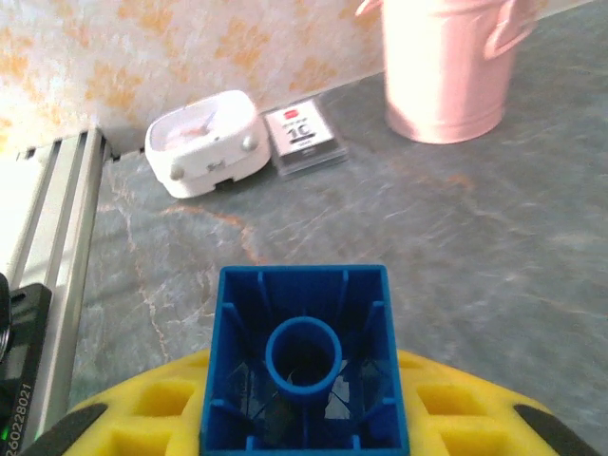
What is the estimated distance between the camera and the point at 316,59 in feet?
1.374

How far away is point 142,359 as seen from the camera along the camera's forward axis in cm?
21.3

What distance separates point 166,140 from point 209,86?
137mm

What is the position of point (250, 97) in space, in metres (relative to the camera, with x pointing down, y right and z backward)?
(-0.147, -0.066, -0.427)

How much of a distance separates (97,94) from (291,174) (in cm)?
24.1

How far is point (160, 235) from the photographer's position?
0.279m

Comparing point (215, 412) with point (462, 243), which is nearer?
point (215, 412)

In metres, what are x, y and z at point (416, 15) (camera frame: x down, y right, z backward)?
(-0.128, 0.066, -0.225)

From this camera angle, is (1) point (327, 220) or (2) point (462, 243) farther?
(1) point (327, 220)

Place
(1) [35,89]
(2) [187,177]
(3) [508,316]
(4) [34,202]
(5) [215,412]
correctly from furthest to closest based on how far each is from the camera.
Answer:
(1) [35,89] → (4) [34,202] → (2) [187,177] → (3) [508,316] → (5) [215,412]

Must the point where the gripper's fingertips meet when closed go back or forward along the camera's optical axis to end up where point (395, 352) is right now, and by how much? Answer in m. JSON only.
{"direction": "back", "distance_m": 0.022}

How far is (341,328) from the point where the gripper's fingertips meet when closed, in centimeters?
1.2

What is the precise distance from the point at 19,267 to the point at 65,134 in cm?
17.9

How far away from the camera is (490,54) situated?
228mm

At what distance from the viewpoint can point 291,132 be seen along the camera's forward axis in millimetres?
312

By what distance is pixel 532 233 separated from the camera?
0.218 metres

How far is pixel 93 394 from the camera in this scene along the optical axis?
205 mm

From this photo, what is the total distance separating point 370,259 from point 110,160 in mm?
304

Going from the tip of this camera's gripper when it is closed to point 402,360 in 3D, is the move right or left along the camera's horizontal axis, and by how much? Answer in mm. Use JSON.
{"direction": "right", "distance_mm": 20}

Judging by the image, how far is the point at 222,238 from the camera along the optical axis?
26.4cm

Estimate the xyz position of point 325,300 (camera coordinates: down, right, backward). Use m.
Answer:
(0.018, 0.004, -0.090)

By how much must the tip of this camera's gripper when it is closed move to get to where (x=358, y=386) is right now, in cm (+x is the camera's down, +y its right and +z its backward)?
(0.7, 1.3, -0.4)

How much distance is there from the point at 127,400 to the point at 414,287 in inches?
6.79

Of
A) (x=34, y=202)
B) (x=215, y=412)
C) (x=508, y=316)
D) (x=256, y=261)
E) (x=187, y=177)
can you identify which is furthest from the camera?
(x=34, y=202)

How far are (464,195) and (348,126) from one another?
12.1 centimetres

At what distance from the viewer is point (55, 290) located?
10.26 inches

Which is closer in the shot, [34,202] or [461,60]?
[461,60]
